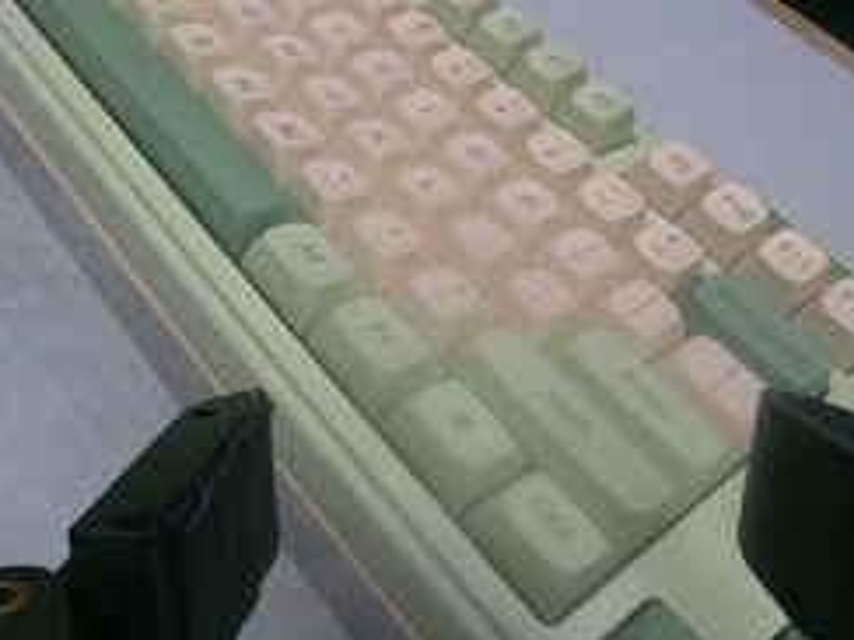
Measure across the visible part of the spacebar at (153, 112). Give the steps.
Actual size ~ 1.7 cm
Endpoints: (129, 134), (184, 86)
Apparent size = sqrt((184 - 129)**2 + (134 - 86)**2) = 73 px
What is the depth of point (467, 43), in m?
0.220
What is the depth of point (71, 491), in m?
0.138
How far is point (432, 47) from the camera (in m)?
0.205
